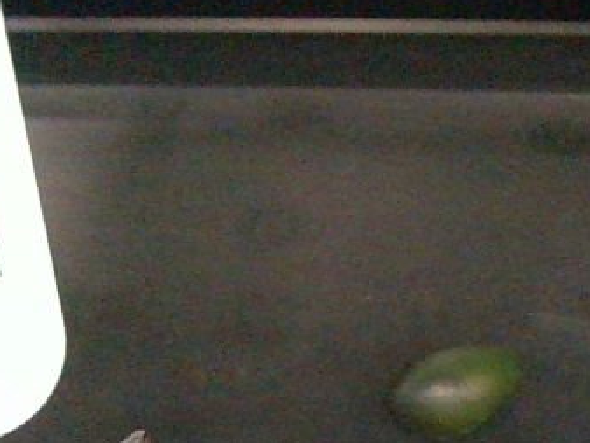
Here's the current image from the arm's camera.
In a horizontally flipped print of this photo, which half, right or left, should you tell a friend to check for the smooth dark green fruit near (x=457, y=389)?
left
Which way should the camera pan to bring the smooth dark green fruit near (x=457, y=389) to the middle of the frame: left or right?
right
